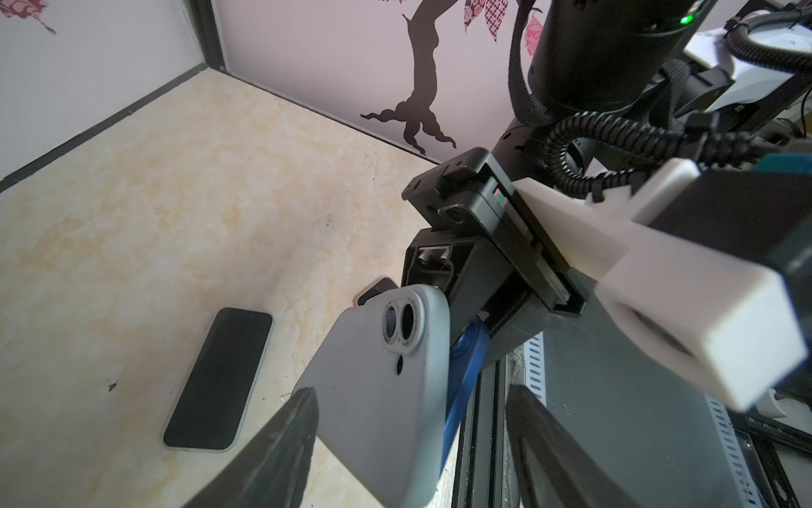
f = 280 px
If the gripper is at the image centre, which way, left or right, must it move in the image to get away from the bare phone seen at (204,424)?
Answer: right
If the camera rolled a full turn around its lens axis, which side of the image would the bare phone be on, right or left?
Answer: left
